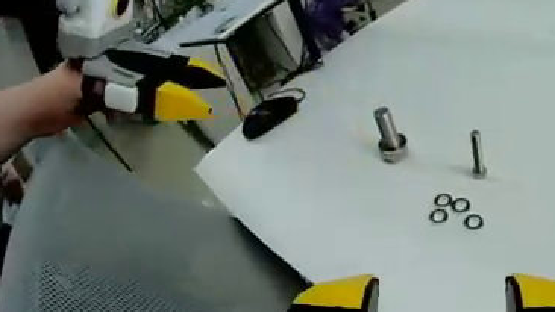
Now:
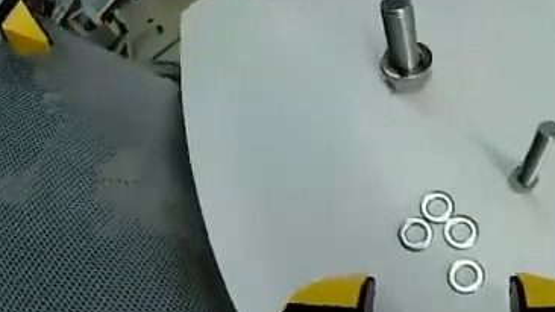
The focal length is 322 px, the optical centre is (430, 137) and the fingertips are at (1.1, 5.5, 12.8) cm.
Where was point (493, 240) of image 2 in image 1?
[478, 201]
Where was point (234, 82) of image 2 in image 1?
[280, 195]
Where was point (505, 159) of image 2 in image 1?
[464, 168]
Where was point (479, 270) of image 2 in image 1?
[479, 215]
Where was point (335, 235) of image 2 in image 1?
[395, 235]
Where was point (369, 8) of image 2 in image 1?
[351, 124]
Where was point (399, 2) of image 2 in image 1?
[383, 110]
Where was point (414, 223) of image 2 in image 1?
[435, 209]
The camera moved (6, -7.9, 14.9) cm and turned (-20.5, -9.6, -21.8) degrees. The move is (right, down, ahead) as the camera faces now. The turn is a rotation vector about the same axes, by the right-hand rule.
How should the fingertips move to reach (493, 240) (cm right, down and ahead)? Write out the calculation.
Same point in image 1: (478, 201)
Lens distortion: small
With the camera's turn undone = (478, 201) rotated by (20.5, 9.6, 21.8) degrees = (527, 111)
Disparity in y = 111 - 240 = -129 px
Pixels from centre = 111 - 137 = -26 px
Depth = (focal length * move down - pixels from centre * move ahead) / disparity = (322 * (-7.9) - (-26) * 14.9) / (-129) = (-2543.8 - (-387.4)) / (-129) = -2156.4 / (-129) = 16.7 cm
Right of the camera ≈ 3.4 cm
Down from the camera ≈ 5.6 cm
Offset = (right, down, depth) - fingertips = (3.4, 5.6, 16.7) - (1.1, 5.5, 12.8) = (2.3, 0.1, 3.9) cm
Between the fingers? no
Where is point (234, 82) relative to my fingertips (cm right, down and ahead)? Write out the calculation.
Same point in image 1: (280, 195)
Lens distortion: too large to triangulate
Estimated depth ≈ 24.6 cm
Right of the camera ≈ -17.6 cm
Down from the camera ≈ -4.9 cm
Offset = (right, down, depth) - fingertips = (-17.6, -4.9, 24.6) - (1.1, 5.5, 12.8) = (-18.7, -10.4, 11.8) cm
Between the fingers? no
